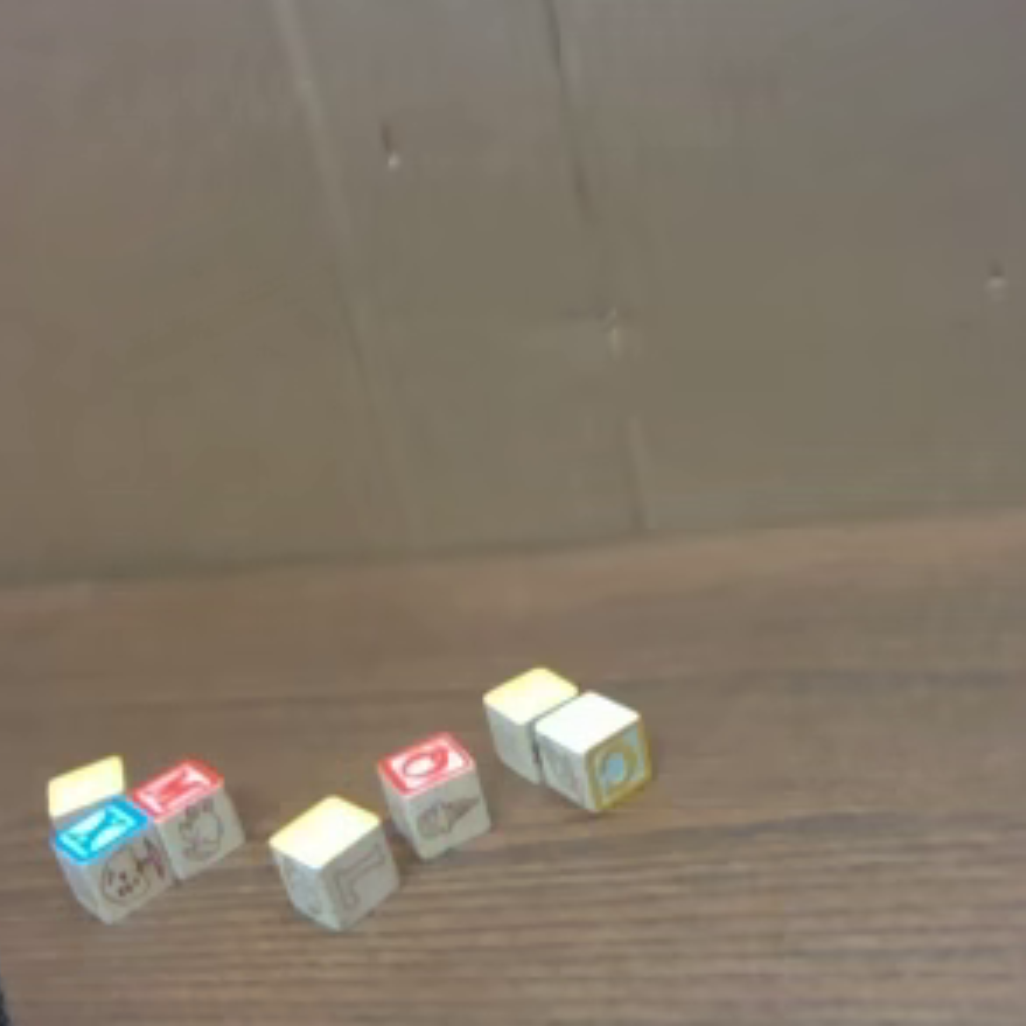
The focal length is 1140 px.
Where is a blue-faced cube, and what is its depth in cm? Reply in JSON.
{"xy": [106, 842], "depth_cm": 42.0}
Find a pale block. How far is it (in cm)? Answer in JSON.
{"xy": [330, 845], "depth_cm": 39.0}
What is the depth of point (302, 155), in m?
0.604
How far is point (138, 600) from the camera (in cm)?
72.2
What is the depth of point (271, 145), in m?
0.607
